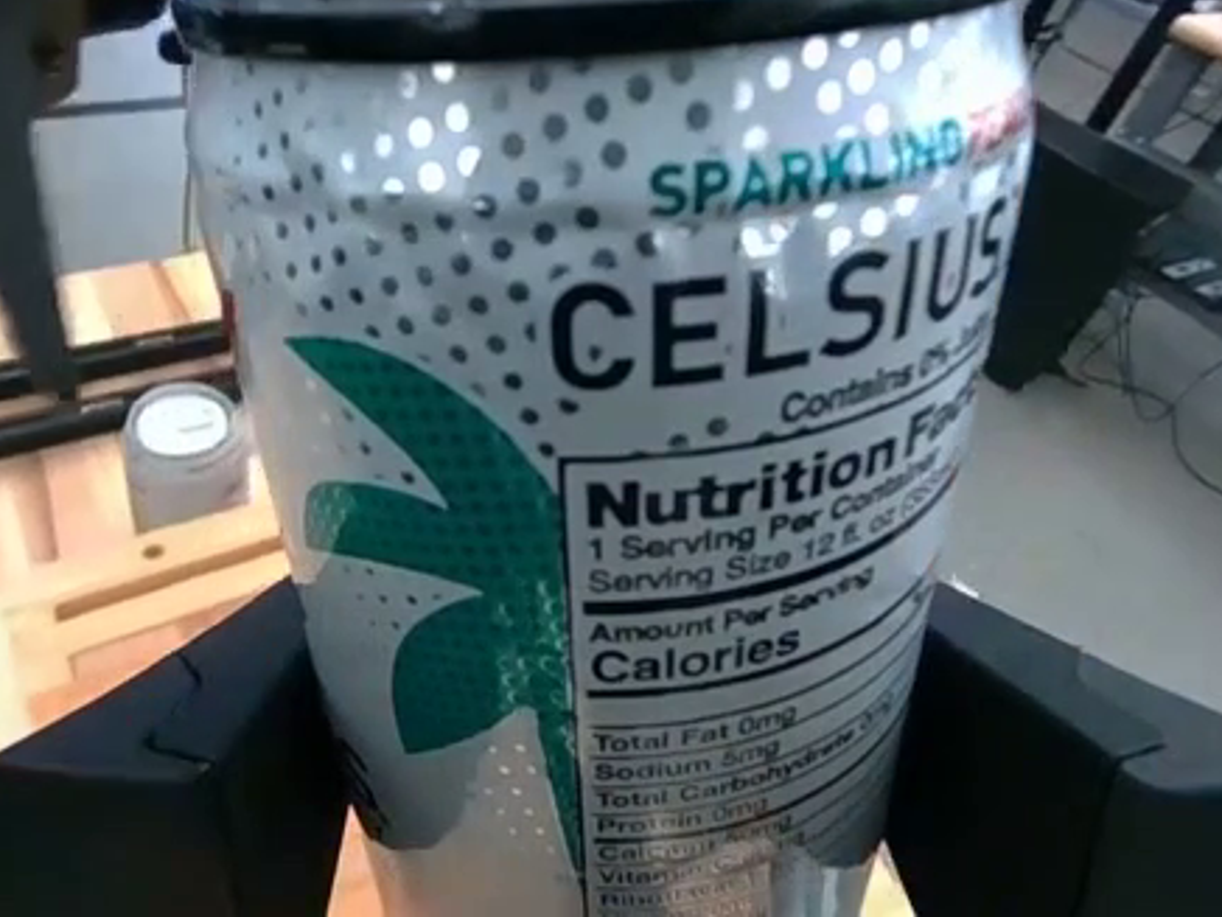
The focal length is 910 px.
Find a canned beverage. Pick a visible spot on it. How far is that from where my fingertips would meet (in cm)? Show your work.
Where the fingertips would meet: at (607, 574), depth ≈ 10.9 cm
Canned beverage: at (615, 161), depth ≈ 4.3 cm
Forward = object depth − fingertip depth = 4.3 − 10.9 = -6.6 cm
Right of the fingertips ≈ -0.6 cm
Down from the fingertips ≈ -3.1 cm
Straight-line distance = √(forward² + right² + down²) = √((-6.6)² + (-0.6)² + (-3.1)²) = 7.3 cm
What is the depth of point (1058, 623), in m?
1.843
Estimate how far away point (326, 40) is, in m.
0.045
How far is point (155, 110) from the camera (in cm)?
262.9
